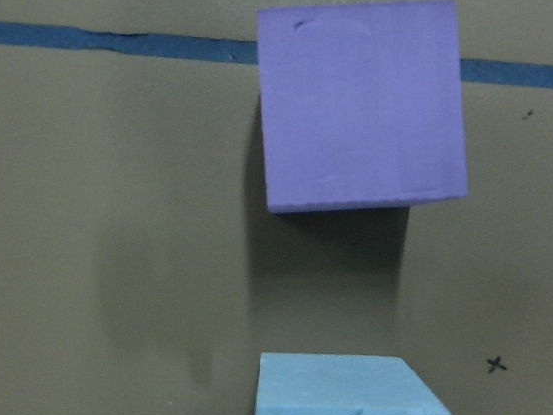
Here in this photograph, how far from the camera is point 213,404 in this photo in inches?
7.57

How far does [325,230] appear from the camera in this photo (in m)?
0.195

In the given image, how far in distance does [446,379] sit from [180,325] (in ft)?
0.374

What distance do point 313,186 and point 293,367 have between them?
78mm

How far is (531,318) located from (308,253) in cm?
9.8

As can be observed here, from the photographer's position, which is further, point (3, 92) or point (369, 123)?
point (3, 92)

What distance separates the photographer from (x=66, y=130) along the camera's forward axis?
0.198 meters

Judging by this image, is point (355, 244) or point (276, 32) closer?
point (276, 32)

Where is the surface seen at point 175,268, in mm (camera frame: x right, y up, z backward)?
(-43, -26, -194)

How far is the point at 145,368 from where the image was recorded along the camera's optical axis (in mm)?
193

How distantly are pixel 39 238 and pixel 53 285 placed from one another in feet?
0.068

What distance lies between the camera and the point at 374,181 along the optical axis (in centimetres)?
13.3

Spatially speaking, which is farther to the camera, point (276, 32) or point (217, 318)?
point (217, 318)

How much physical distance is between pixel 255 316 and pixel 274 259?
0.026m

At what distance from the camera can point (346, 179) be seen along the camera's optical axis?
133mm

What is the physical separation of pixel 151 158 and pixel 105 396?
102mm

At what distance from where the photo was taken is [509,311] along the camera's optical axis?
0.637 ft

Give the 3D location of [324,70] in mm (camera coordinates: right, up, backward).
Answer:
(14, 40, -133)

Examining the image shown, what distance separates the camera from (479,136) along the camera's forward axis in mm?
197

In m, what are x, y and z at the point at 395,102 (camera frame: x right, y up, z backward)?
(0.035, 0.031, -0.134)

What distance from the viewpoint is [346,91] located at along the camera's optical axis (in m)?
0.133
